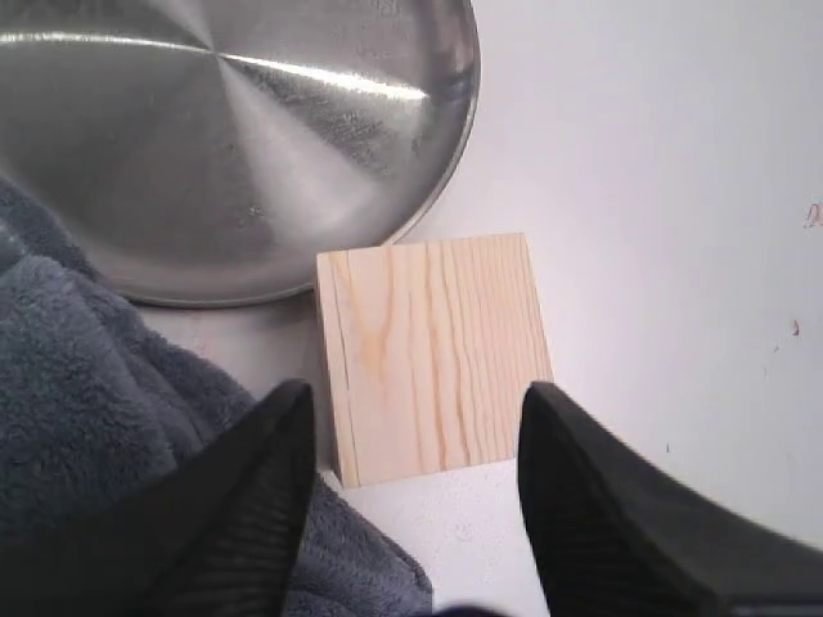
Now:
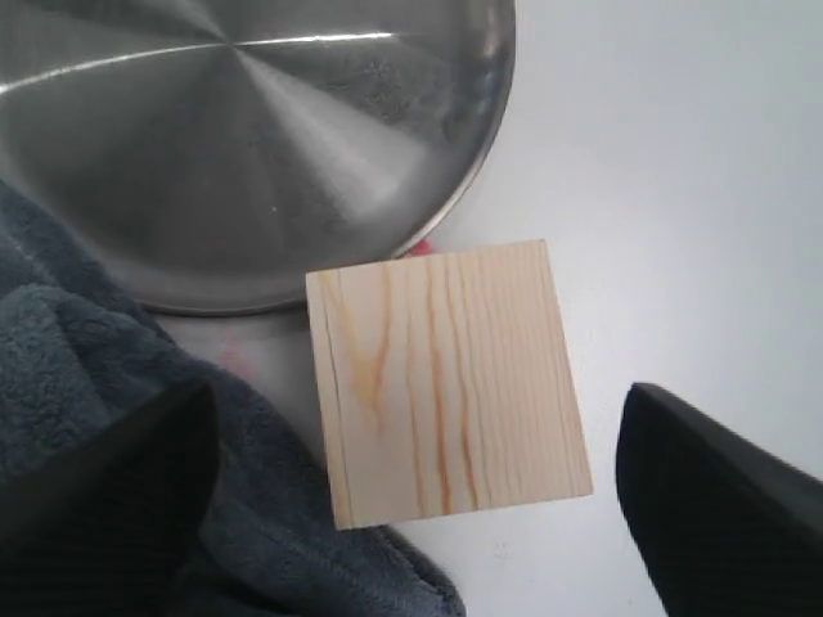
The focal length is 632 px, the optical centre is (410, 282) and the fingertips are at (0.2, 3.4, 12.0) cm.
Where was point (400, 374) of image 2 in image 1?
[403, 346]
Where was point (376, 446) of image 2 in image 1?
[381, 411]
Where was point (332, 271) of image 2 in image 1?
[341, 253]
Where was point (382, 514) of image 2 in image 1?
[386, 474]
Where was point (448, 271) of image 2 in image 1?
[443, 256]
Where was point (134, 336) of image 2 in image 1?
[130, 316]
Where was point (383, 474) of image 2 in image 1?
[388, 437]
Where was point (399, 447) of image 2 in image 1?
[401, 412]
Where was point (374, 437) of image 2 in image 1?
[379, 403]
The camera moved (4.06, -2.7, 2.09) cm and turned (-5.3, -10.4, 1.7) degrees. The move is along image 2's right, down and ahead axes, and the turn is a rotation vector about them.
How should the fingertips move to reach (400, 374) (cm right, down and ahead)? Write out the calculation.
In image 1: (403, 346)
Lens distortion: small
Corrected for the turn = (403, 346) rotated by (5.3, 10.4, -1.7) degrees = (520, 286)
Shift in x = 520 - 400 = 120 px
Pixels from centre = 520 - 410 = 110 px
Depth = (focal length * move right - pixels from centre * move ahead) / shift = (632 * 4.06 - 110 * 2.09) / 120 = (2565.92 - 229.9) / 120 = 2336.02 / 120 = 19.5 cm
Right of the camera = (x - centre x) * depth / focal length = (400 - 410) * 19.5 / 632 = -0.3 cm
Down from the camera = (y - centre y) * depth / focal length = (374 - 282) * 19.5 / 632 = 2.8 cm
Offset = (right, down, depth) - fingertips = (-0.3, 2.8, 19.5) - (0.2, 3.4, 12.0) = (-0.5, -0.6, 7.5) cm
Between the fingers? no
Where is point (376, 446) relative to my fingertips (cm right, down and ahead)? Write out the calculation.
In image 1: (381, 411)
Lens distortion: small
Corrected for the turn = (381, 411) rotated by (5.3, 10.4, -1.7) degrees = (499, 351)
Shift in x = 499 - 376 = 123 px
Pixels from centre = 499 - 410 = 89 px
Depth = (focal length * move right - pixels from centre * move ahead) / shift = (632 * 4.06 - 89 * 2.09) / 123 = (2565.92 - 186.01) / 123 = 2379.91 / 123 = 19.3 cm
Right of the camera = (x - centre x) * depth / focal length = (376 - 410) * 19.3 / 632 = -1.0 cm
Down from the camera = (y - centre y) * depth / focal length = (446 - 282) * 19.3 / 632 = 5.0 cm
Offset = (right, down, depth) - fingertips = (-1.0, 5.0, 19.3) - (0.2, 3.4, 12.0) = (-1.2, 1.6, 7.3) cm
Between the fingers? no
